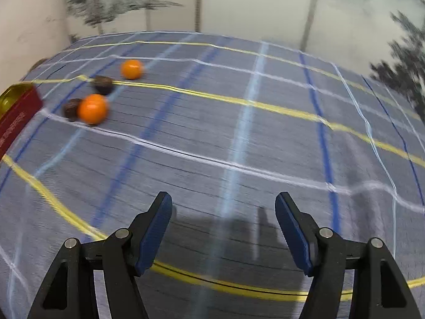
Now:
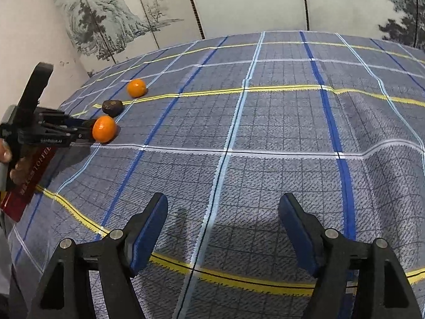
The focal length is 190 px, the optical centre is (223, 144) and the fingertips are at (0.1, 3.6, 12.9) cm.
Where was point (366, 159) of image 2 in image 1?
[352, 195]
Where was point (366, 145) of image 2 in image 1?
[352, 182]
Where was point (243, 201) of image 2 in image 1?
[250, 218]
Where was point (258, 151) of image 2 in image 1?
[261, 170]
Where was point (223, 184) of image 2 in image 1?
[230, 198]
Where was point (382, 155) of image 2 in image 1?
[365, 192]
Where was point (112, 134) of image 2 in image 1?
[102, 117]
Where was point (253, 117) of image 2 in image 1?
[257, 135]
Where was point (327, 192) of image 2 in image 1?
[319, 218]
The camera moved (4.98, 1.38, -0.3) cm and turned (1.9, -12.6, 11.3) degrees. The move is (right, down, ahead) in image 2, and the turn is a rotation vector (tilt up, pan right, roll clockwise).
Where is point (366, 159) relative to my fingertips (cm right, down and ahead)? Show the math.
Match in image 1: (352, 195)
Lens distortion: too large to triangulate
Depth by eye ≈ 12.6 cm
Right of the camera ≈ 12.0 cm
Down from the camera ≈ 1.3 cm
Offset = (right, down, depth) - fingertips = (12.0, 1.3, 12.6) - (0.1, 3.6, 12.9) = (11.9, -2.3, -0.3) cm
Between the fingers? no
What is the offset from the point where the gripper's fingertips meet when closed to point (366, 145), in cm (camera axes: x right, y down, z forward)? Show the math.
Match in image 1: (352, 182)
Lens distortion: too large to triangulate
Depth by eye ≈ 13.5 cm
Right of the camera ≈ 12.8 cm
Down from the camera ≈ 0.1 cm
Offset = (right, down, depth) - fingertips = (12.8, 0.1, 13.5) - (0.1, 3.6, 12.9) = (12.7, -3.5, 0.6) cm
Between the fingers? no
